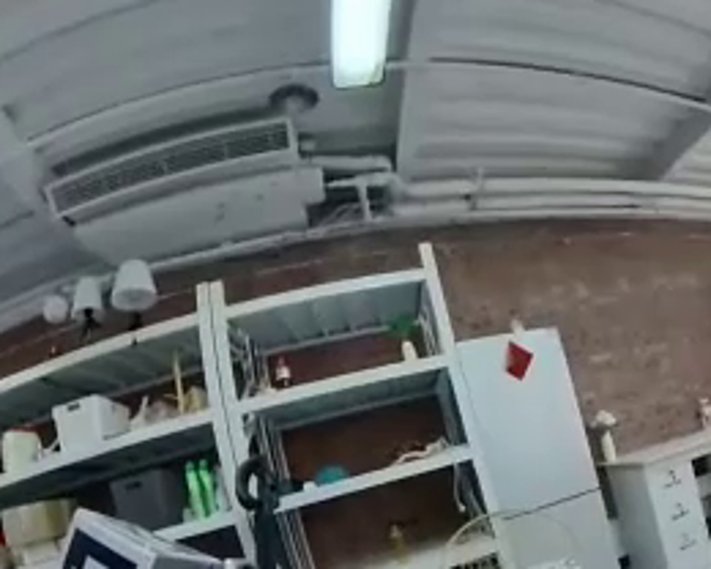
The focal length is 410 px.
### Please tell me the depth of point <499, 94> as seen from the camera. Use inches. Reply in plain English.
The estimated depth of point <499, 94> from the camera is 99 in.

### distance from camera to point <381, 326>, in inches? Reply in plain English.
The distance between the lens and point <381, 326> is 106 in.

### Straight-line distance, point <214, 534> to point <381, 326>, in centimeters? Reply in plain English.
The actual distance between point <214, 534> and point <381, 326> is close to 154 cm.

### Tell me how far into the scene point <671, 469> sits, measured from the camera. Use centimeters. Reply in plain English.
Point <671, 469> lies at roughly 161 cm from the camera.

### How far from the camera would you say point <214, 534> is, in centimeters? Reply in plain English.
From the lens, point <214, 534> is about 212 cm away.

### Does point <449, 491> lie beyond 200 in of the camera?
no

